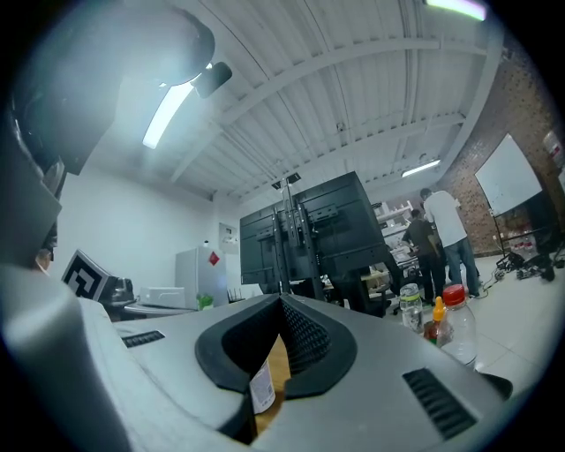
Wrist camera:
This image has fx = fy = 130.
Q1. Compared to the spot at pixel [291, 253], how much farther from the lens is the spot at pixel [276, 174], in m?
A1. 1.81 meters

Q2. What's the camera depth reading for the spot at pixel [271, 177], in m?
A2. 2.91 meters

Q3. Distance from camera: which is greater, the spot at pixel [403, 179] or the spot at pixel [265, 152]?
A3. The spot at pixel [403, 179]

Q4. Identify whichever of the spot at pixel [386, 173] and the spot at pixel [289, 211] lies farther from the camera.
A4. The spot at pixel [386, 173]

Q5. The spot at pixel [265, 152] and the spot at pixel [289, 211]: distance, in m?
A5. 1.76 meters

